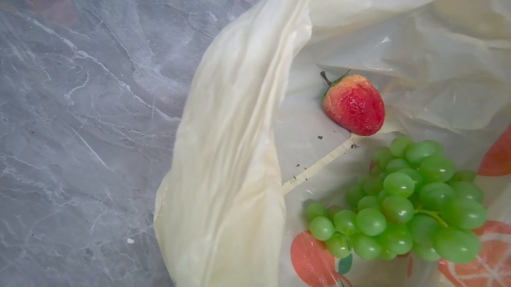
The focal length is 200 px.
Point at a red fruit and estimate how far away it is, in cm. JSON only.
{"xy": [353, 100], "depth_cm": 22.1}
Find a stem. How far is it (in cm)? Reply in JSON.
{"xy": [433, 214], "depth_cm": 13.8}
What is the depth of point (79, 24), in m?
0.281
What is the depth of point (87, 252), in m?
0.160
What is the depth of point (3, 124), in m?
0.201
